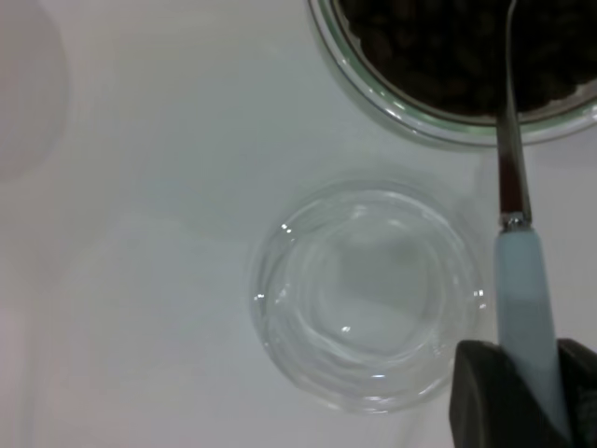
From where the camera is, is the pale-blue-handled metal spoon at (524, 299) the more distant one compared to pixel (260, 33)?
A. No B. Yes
A.
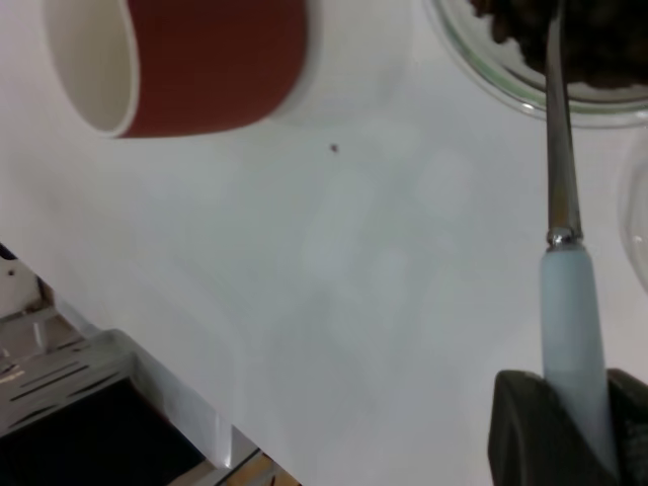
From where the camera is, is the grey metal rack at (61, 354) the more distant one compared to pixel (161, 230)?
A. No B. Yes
B.
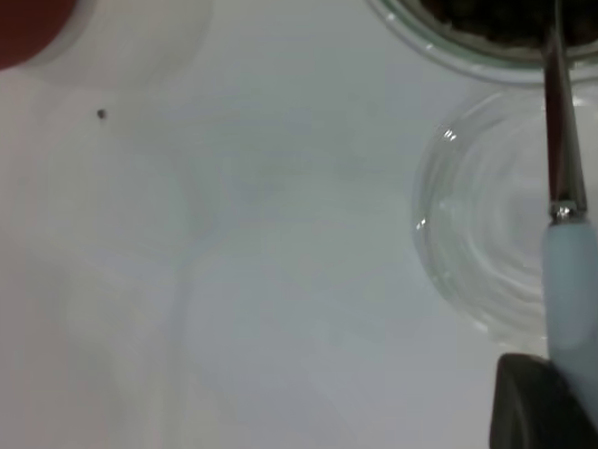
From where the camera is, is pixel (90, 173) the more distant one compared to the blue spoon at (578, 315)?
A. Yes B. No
A.
